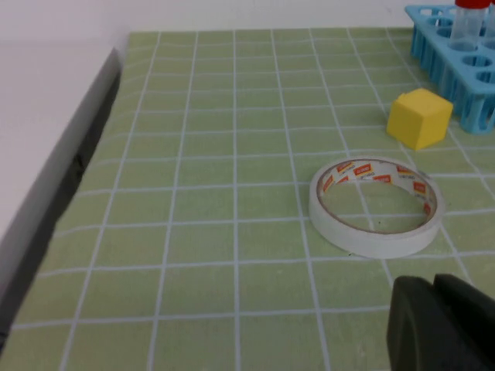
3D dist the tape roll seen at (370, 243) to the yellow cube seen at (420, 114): 14.4 centimeters.
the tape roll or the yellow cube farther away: The yellow cube.
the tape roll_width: 9.2 centimeters.
